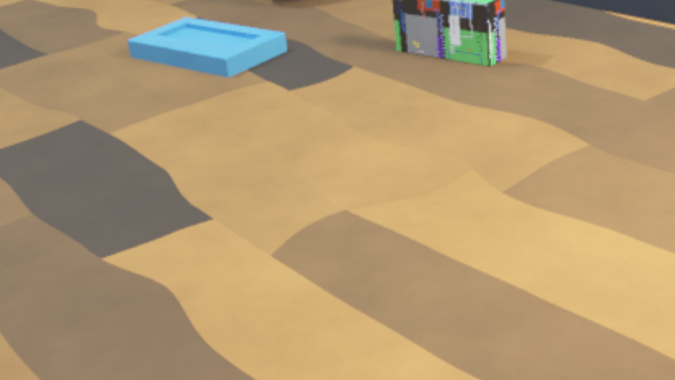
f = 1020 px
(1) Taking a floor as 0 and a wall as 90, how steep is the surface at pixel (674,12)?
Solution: 90 deg.
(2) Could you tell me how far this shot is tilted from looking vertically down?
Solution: 64 deg.
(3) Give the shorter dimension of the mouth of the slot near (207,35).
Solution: 28 mm.
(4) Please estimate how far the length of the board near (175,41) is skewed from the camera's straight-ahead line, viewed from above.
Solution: 46 deg.
